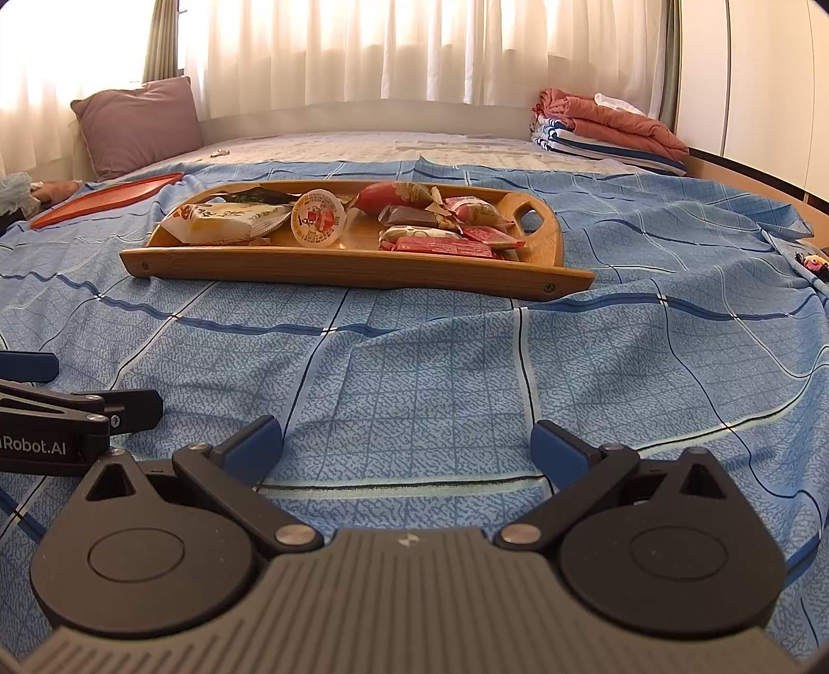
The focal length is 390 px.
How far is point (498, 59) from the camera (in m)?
1.25
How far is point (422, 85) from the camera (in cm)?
134.8
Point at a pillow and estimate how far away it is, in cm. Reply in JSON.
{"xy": [130, 129], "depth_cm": 103.0}
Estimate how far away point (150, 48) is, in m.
1.06
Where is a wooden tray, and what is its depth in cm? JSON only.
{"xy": [537, 272], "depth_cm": 23.9}
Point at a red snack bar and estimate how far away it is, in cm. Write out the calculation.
Location: (410, 244)
Edge pixels: (396, 243), (491, 250)
Size in the image = sqrt((491 - 396)^2 + (250 - 243)^2) = 95 px
True size: about 6.7 cm
Depth = focal length * true size / size in the image = 390 * 6.7 / 95 = 27.5 cm
